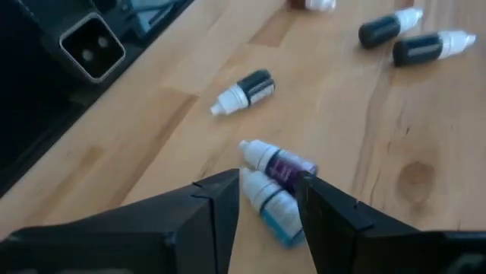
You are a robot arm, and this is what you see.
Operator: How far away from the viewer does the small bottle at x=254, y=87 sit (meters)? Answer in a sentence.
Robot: The depth of the small bottle at x=254, y=87 is 0.173 m.
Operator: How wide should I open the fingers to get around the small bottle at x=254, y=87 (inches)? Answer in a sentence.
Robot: The small bottle at x=254, y=87 measures 0.7 in across.
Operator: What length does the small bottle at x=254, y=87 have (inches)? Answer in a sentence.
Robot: The real-world length of the small bottle at x=254, y=87 comes to approximately 1.9 in.
